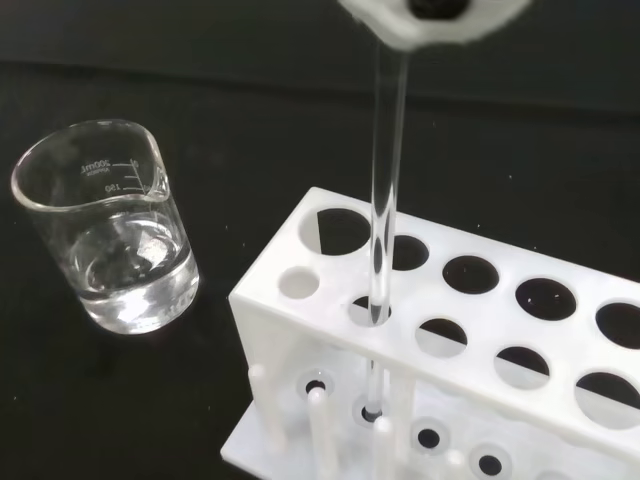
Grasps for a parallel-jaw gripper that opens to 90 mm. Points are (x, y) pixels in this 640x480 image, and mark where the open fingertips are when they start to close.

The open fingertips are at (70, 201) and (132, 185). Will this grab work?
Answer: No

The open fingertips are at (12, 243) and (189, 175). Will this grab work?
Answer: Yes

